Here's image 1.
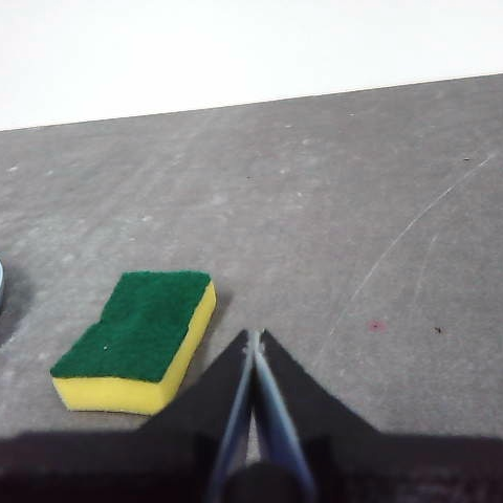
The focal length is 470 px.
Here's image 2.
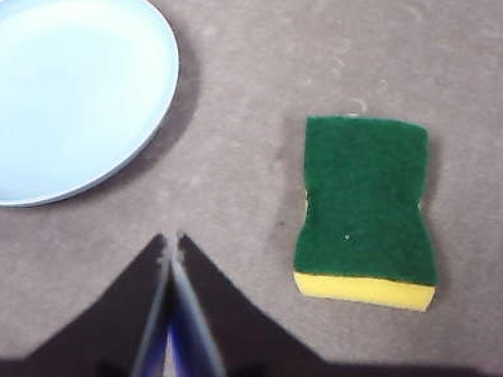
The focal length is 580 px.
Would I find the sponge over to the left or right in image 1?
left
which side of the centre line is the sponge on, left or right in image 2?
right
